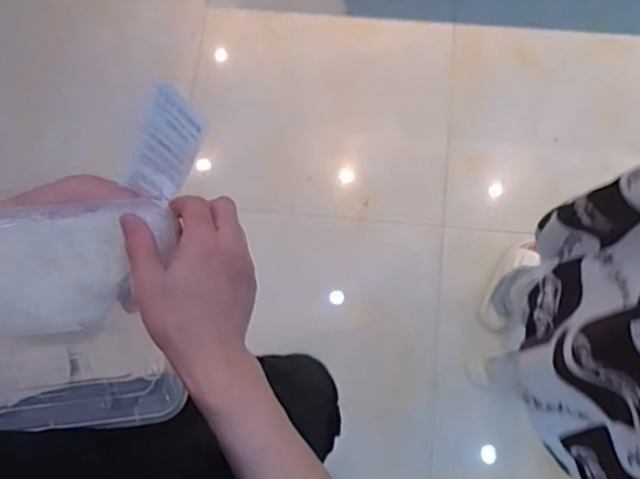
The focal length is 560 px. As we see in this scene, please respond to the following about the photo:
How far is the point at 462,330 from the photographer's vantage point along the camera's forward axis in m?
1.461

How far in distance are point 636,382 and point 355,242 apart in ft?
3.340

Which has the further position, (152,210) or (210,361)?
(152,210)

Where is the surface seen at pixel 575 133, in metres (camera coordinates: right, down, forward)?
(0.774, -0.322, 1.672)

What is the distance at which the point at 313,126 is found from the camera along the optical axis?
5.769 feet

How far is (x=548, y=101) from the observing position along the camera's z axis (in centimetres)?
166.5

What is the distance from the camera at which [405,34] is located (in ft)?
5.422

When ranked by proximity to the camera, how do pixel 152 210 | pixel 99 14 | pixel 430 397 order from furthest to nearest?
pixel 99 14 → pixel 430 397 → pixel 152 210

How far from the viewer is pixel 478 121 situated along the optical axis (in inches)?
67.63

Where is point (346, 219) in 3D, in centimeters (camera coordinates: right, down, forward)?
(7.4, -5.6, 154.0)

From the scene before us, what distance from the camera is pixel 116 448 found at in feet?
1.390

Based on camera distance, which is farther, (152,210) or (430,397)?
(430,397)

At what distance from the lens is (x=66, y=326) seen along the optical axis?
1.402 feet

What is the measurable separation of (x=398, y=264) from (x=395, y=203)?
0.169 metres

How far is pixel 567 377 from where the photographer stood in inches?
24.83

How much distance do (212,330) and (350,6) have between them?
1.670 metres

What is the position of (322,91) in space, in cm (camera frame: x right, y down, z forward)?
(0.8, -45.8, 173.5)

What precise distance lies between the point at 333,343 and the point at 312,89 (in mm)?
780

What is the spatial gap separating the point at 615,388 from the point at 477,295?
87.9 centimetres

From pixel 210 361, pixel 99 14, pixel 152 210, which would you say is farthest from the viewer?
pixel 99 14

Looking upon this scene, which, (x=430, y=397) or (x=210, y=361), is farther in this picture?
(x=430, y=397)

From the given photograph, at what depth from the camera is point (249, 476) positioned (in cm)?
38.4

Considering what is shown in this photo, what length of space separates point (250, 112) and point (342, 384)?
2.854 ft
